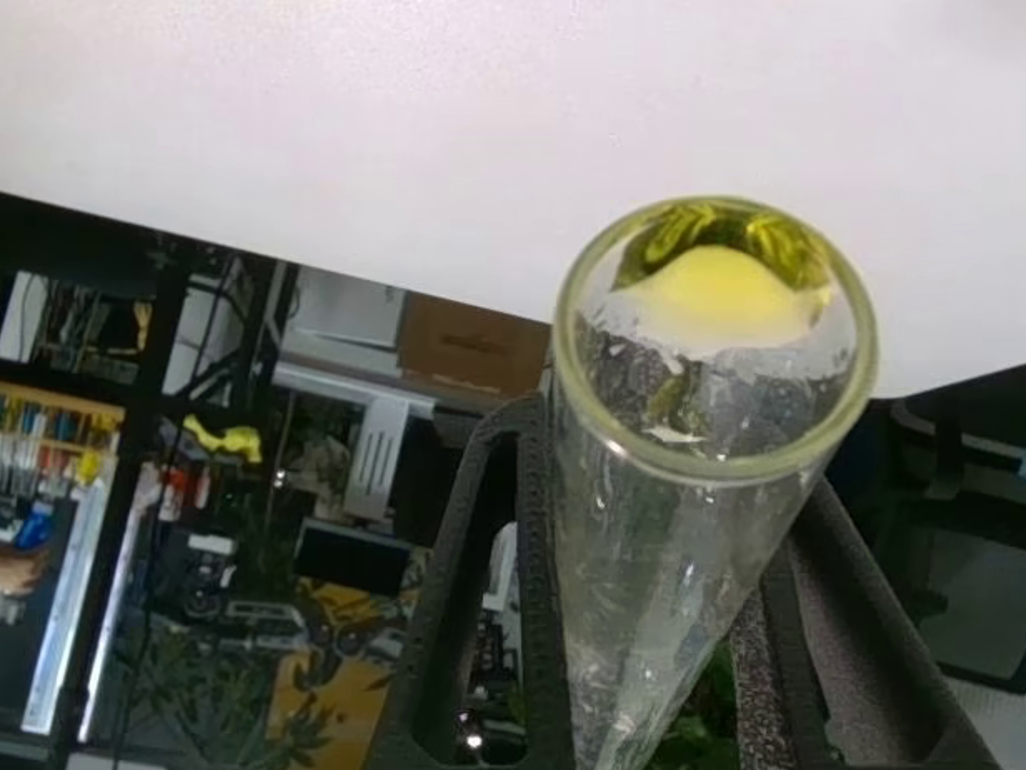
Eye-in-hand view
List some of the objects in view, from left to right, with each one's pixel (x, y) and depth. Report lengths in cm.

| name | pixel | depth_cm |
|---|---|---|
| black monitor | [360, 560] | 280.8 |
| cardboard box | [465, 345] | 248.6 |

